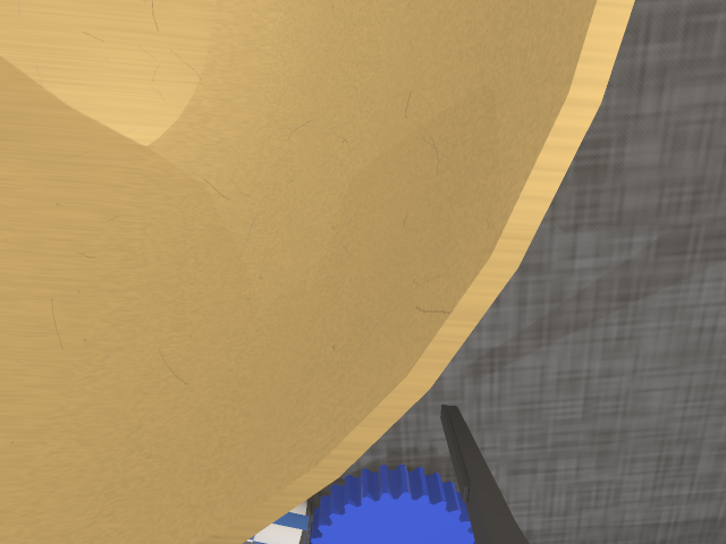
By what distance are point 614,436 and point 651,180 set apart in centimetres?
8.0

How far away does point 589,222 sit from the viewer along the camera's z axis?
0.115 metres

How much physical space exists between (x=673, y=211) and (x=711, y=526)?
118 millimetres

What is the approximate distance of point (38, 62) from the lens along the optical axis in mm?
97

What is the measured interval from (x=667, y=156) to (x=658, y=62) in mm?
22

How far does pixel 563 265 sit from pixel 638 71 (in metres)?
0.049

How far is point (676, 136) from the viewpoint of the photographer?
0.355 ft

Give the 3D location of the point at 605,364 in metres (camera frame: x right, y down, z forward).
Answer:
(0.071, 0.027, 0.130)

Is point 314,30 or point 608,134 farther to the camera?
point 608,134

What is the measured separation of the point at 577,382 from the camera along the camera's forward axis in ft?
0.434

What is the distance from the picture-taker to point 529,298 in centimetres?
12.3

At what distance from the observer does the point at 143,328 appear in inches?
3.73

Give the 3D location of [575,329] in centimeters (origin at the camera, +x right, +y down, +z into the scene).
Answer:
(6.0, 1.6, 12.6)

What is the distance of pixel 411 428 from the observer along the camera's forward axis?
13.7cm

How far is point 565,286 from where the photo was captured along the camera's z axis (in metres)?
0.121

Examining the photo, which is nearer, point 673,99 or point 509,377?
point 673,99

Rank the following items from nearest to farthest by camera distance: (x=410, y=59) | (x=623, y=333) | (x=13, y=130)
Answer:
(x=410, y=59) → (x=13, y=130) → (x=623, y=333)

